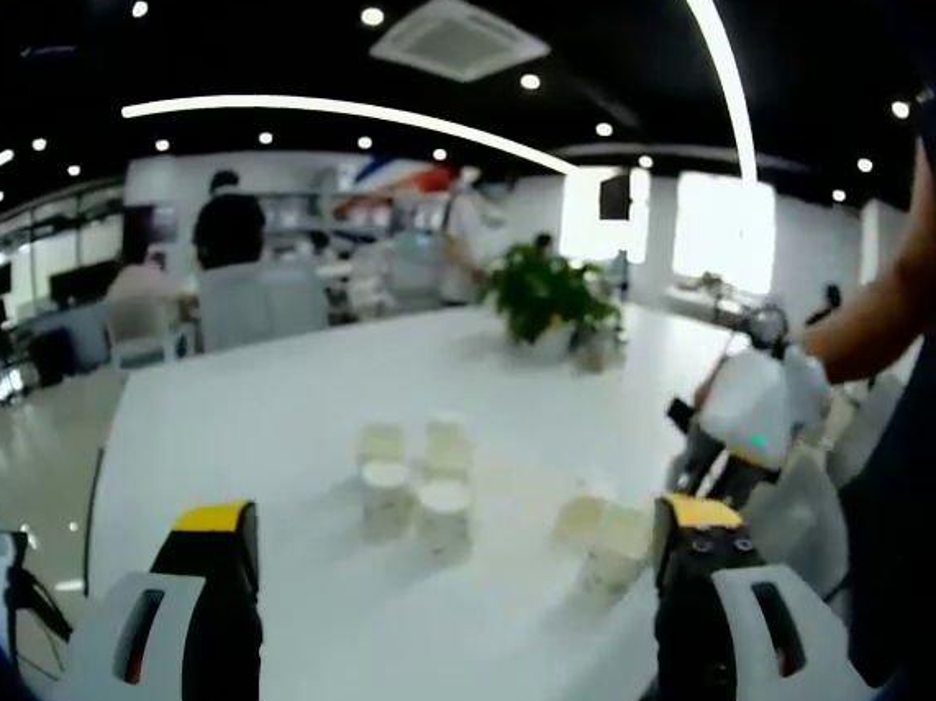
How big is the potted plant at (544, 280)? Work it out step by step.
Real size ≈ 30.7 cm
Opposite edges: (526, 245), (576, 343)
Apparent size = √((576 - 526)² + (343 - 245)²) = 110 px
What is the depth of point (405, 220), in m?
5.323
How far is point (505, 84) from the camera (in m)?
2.948
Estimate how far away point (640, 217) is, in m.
4.635
